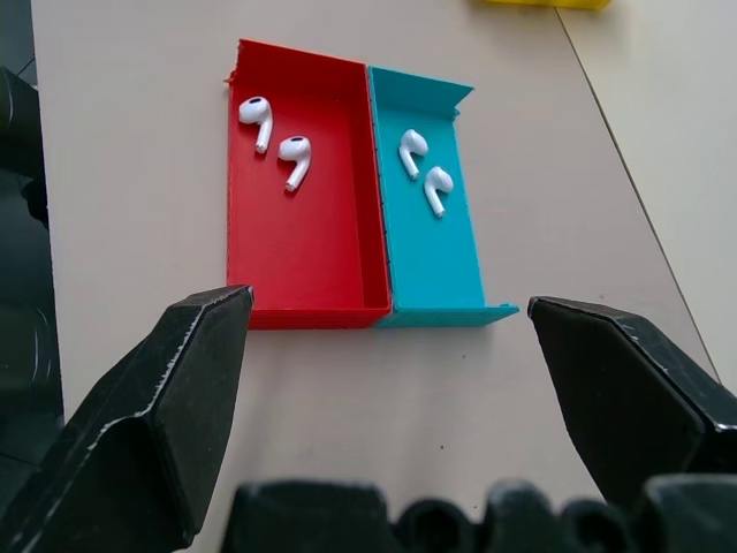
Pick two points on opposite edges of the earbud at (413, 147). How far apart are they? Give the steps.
Real span ≈ 2.3 cm
Edge pixels: (405, 167), (419, 133)
Span in the image = sqrt((419 - 405)^2 + (167 - 133)^2) = 37 px
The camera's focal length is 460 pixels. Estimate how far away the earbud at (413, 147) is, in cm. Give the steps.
Distance = focal length * real span / span in the image = 460 * 2.3 / 37 = 28.6 cm
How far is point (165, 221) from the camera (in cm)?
22.0
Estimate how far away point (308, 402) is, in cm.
21.1
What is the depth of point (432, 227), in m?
0.271
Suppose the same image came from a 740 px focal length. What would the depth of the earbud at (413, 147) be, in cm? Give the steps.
Distance = focal length * real span / span in the image = 740 * 2.3 / 37 = 46.0 cm
